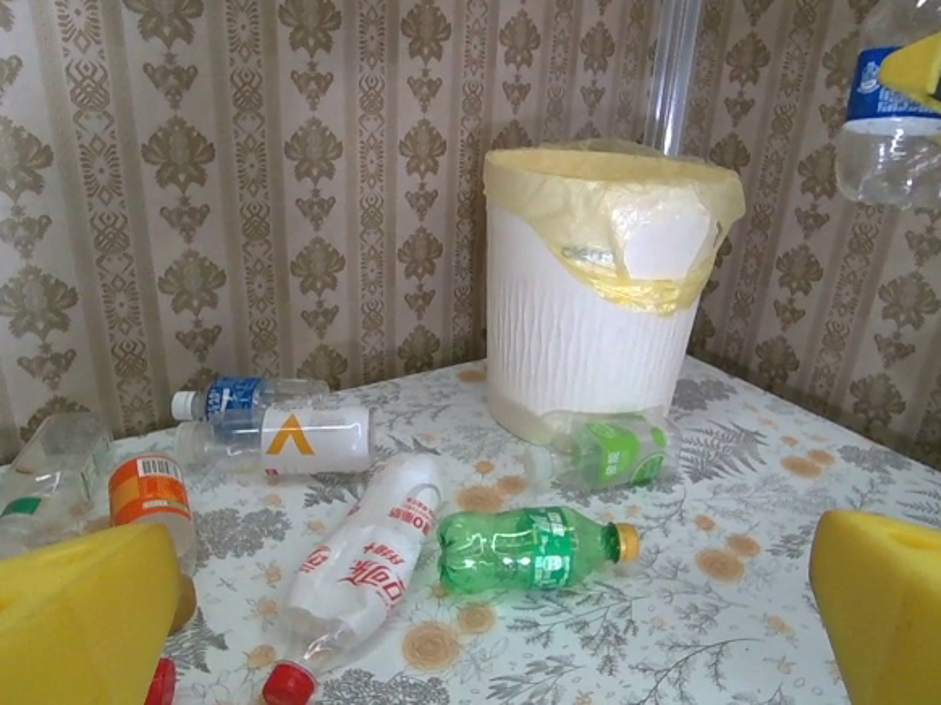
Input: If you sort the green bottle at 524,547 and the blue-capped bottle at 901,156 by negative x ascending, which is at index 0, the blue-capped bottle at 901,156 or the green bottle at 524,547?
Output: The blue-capped bottle.
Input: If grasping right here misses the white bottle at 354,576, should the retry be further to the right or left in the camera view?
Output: Left.
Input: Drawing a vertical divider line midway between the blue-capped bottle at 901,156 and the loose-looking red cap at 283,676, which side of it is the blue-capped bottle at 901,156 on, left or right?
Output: Right.
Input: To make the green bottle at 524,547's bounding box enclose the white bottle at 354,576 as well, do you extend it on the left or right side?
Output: Left.
